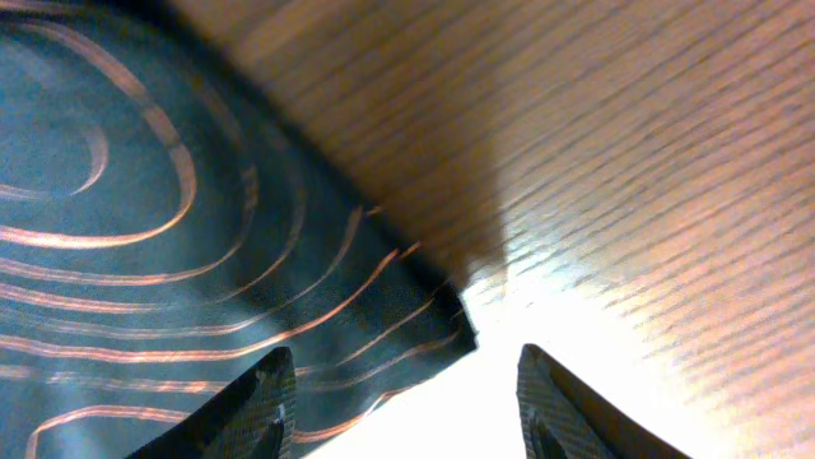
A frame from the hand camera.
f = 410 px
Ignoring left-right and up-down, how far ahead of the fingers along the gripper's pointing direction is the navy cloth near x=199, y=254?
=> 1.5 centimetres
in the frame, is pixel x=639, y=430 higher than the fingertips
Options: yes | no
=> no
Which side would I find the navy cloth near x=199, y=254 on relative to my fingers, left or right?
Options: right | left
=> left
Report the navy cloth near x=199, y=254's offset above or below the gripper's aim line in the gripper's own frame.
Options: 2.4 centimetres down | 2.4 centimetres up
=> 2.4 centimetres up
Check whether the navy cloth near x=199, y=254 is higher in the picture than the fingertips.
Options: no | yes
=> yes
